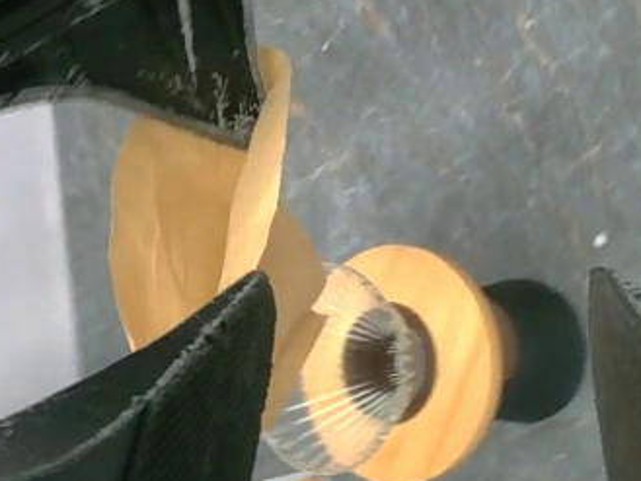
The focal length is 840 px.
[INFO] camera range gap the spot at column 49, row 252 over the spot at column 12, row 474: 0.84 m.
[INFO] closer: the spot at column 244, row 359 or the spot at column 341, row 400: The spot at column 244, row 359.
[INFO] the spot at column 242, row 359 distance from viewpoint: 0.12 m.
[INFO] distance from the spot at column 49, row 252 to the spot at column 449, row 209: 0.48 m.
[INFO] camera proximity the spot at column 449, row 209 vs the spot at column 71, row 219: The spot at column 449, row 209.
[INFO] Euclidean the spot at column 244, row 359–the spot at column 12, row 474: 0.06 m.
